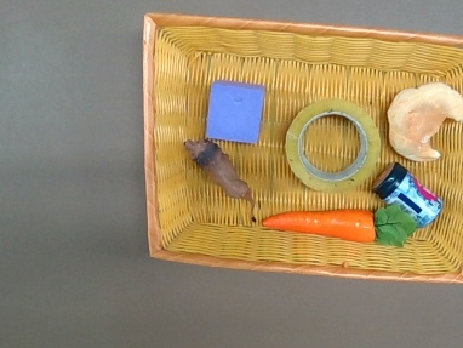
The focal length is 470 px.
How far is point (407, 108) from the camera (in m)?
0.541
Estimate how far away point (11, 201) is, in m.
0.617
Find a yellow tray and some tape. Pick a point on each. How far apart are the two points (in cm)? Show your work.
Yellow tray: pixel (304, 62), depth: about 57.5 cm
Tape: pixel (361, 170), depth: about 58.9 cm
Gap across the image: about 15.0 cm
Depth gap = 58.9 - 57.5 = 1.4 cm
Total distance = sqrt(gap across the image^2 + depth gap^2) = sqrt(15.0^2 + 1.4^2) = 15.1 cm
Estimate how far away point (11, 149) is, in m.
0.607
